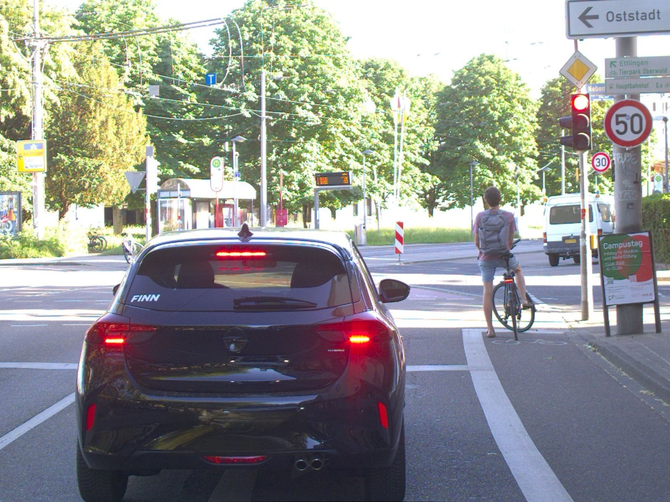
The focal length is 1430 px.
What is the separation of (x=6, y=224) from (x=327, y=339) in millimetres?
50901

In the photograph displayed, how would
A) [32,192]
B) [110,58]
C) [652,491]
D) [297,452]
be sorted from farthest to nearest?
[110,58] → [32,192] → [652,491] → [297,452]

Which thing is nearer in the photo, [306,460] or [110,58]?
[306,460]

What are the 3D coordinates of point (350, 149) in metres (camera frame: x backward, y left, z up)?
(-79.39, -0.87, 5.55)

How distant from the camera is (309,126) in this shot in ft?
256

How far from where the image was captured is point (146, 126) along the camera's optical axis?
63.5 meters

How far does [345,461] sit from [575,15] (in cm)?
1118

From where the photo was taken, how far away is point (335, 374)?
696 cm

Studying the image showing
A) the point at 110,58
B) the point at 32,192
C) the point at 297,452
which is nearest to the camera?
the point at 297,452

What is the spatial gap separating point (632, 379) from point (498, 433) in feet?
12.1

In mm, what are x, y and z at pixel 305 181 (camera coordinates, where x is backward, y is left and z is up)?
(-76258, 1551, 3692)

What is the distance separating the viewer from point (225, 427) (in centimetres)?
692

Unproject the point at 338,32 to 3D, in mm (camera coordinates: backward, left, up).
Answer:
(-75805, -190, 11487)

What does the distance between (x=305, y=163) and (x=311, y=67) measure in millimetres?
5237

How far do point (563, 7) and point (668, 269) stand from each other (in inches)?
818

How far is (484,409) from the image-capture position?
1136 centimetres

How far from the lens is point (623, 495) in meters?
7.88

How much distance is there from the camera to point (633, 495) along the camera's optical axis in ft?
26.0

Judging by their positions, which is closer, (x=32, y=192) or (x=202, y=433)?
(x=202, y=433)

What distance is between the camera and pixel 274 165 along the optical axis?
253 ft

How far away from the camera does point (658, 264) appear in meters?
37.9

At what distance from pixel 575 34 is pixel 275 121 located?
192 ft
